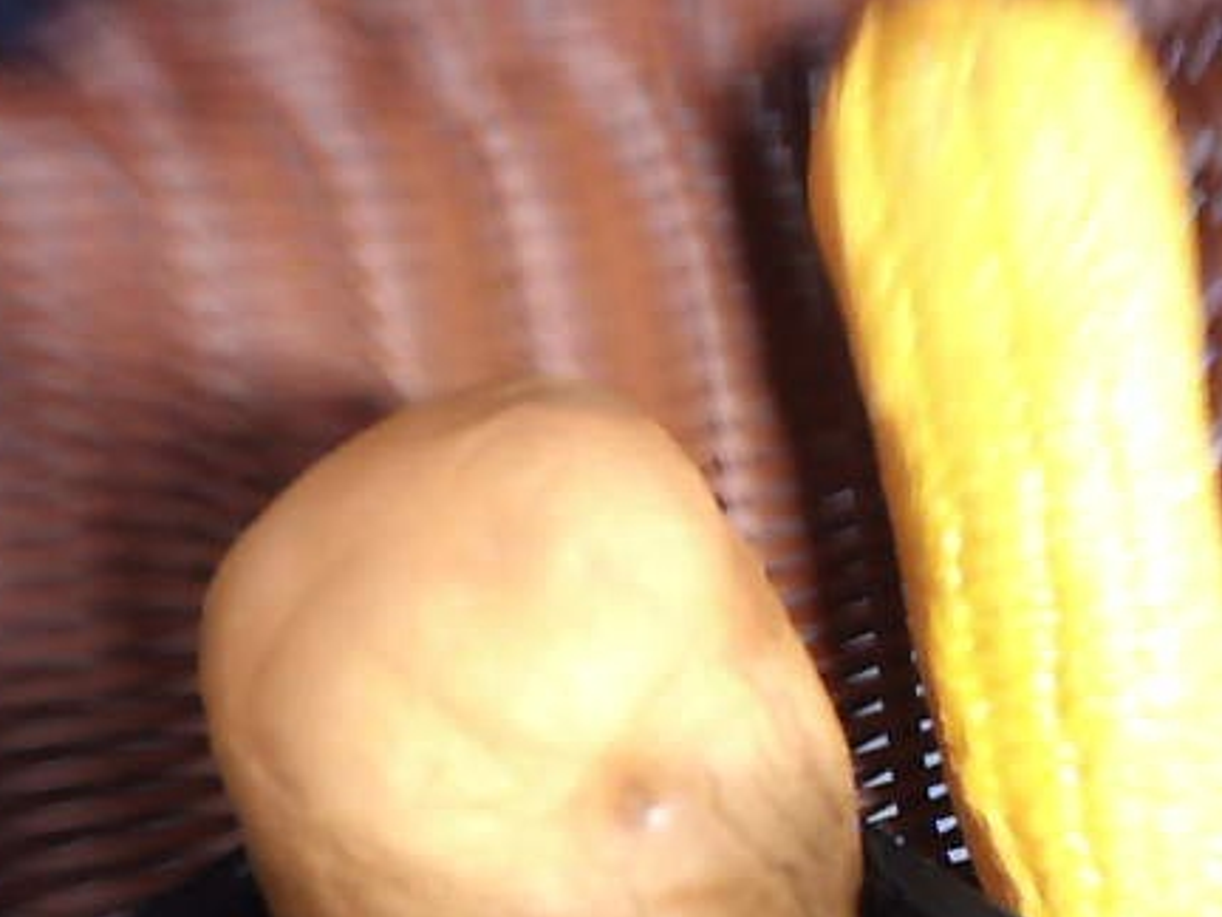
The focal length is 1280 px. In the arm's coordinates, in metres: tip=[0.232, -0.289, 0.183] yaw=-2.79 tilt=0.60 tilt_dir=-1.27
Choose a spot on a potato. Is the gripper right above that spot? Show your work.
Potato: at (530, 745)
Where the gripper would land: (566, 867)
Offset right in the image ~ -0.004 m
Offset up in the image ~ 0.007 m
Image right, in the arm's axes = (cos(yaw), sin(yaw)) = (cos(-2.79), sin(-2.79)) = (-0.939, -0.344)
Image up, in the arm's axes = (-sin(yaw), cos(yaw)) = (0.344, -0.939)
Move = offset right * image right + offset up * image up = -0.004 * (-0.939, -0.344) + 0.007 * (0.344, -0.939) = (0.006, -0.005) m
New position = tip + move = (0.232, -0.289) + (0.006, -0.005) = (0.238, -0.294) m
Length of the move = sqrt(0.006**2 + (-0.005)**2) = 0.008 m
Lined up (within 0.02 m)? 0.008 < 0.02, so yes
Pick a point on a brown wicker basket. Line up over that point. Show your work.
Brown wicker basket: at (1, 335)
Where the gripper would land: (566, 867)
Offset right in the image ~ -0.074 m
Offset up in the image ~ 0.071 m
Image right, in the arm's axes = (cos(yaw), sin(yaw)) = (cos(-2.79), sin(-2.79)) = (-0.939, -0.344)
Image up, in the arm's axes = (-sin(yaw), cos(yaw)) = (0.344, -0.939)
Move = offset right * image right + offset up * image up = -0.074 * (-0.939, -0.344) + 0.071 * (0.344, -0.939) = (0.094, -0.041) m
New position = tip + move = (0.232, -0.289) + (0.094, -0.041) = (0.326, -0.330) m
Length of the move = sqrt(0.094**2 + (-0.041)**2) = 0.103 m
Lined up to begin with (within 0.02 m)? 0.103 >= 0.02, so no
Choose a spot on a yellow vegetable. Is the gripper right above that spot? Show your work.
Yellow vegetable: at (994, 159)
Where the gripper would land: (566, 867)
Offset right in the image ~ 0.054 m
Offset up in the image ~ 0.086 m
Image right, in the arm's axes = (cos(yaw), sin(yaw)) = (cos(-2.79), sin(-2.79)) = (-0.939, -0.344)
Image up, in the arm's axes = (-sin(yaw), cos(yaw)) = (0.344, -0.939)
Move = offset right * image right + offset up * image up = 0.054 * (-0.939, -0.344) + 0.086 * (0.344, -0.939) = (-0.021, -0.099) m
New position = tip + move = (0.232, -0.289) + (-0.021, -0.099) = (0.211, -0.388) m
Length of the move = sqrt((-0.021)**2 + (-0.099)**2) = 0.101 m
Lined up (within 0.02 m)? 0.101 >= 0.02, so no
